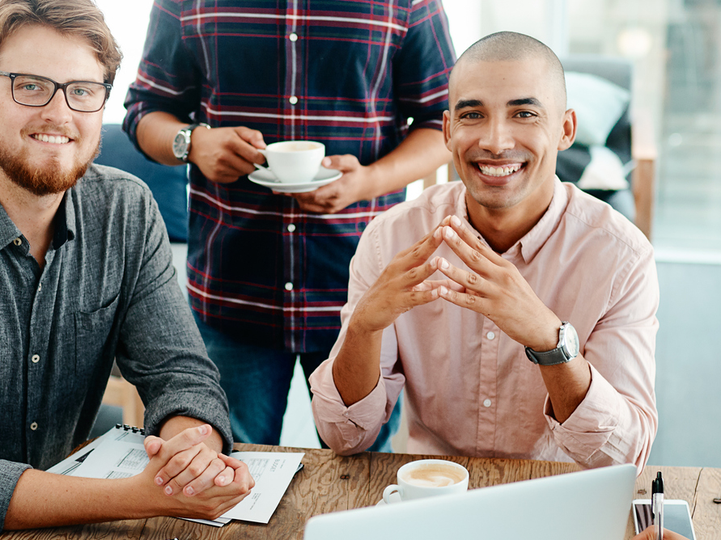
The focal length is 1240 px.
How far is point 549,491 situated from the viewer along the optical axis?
3.81ft

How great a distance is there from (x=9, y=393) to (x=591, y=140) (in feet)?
11.1

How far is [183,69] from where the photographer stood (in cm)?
268

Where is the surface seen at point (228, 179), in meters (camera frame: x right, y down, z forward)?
(-0.26, -0.18, 2.41)

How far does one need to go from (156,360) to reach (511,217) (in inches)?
24.3

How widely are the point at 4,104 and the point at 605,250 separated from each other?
3.13 ft

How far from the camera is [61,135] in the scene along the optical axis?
189cm

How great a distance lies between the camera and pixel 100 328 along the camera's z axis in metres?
2.02

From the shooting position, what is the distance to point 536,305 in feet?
5.65

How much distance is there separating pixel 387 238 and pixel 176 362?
408 mm

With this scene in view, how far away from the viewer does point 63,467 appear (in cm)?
175

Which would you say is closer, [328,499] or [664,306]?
[328,499]

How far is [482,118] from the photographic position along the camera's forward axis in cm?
197

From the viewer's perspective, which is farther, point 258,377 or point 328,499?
point 258,377

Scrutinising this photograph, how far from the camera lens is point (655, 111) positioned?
560cm

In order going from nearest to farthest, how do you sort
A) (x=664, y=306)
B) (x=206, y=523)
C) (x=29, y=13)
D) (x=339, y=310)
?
(x=206, y=523) < (x=29, y=13) < (x=339, y=310) < (x=664, y=306)

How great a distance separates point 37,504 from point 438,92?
136 cm

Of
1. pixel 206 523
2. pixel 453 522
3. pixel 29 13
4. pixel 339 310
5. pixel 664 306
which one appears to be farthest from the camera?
pixel 664 306

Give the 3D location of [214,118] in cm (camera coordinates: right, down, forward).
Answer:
(-31, -32, 261)

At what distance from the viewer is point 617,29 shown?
5552 mm

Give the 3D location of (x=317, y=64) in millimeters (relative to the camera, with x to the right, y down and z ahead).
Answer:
(-88, -416, 2541)

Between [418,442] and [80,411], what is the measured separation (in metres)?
0.57
